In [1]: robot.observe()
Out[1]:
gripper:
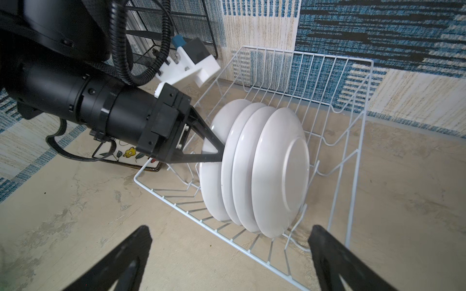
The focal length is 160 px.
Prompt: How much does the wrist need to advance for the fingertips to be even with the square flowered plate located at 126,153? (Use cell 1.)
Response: 12.6 inches.

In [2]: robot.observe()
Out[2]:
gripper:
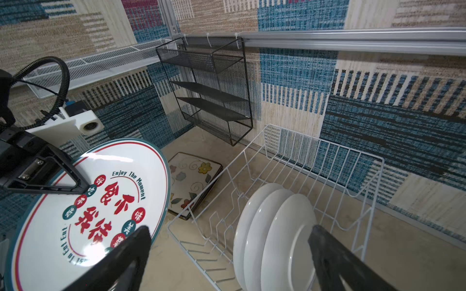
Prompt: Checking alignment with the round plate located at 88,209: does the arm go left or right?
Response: Left.

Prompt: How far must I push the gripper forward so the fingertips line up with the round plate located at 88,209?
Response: 4.1 inches.

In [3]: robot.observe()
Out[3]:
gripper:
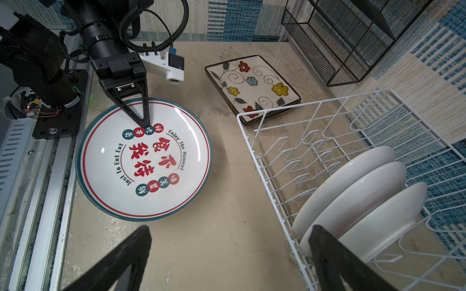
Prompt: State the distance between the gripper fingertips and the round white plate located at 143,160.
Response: 10.1 inches.

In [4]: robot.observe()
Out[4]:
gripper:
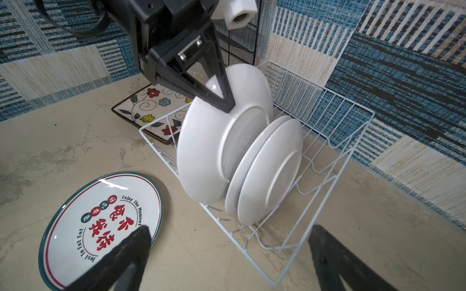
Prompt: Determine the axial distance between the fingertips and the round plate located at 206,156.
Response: 4.0 inches.

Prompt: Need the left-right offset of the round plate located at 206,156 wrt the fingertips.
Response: Left 1.1 inches.

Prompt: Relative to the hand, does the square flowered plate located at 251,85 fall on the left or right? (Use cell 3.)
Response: Right.

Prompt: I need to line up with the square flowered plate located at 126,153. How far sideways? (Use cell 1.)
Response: Left 11.2 inches.

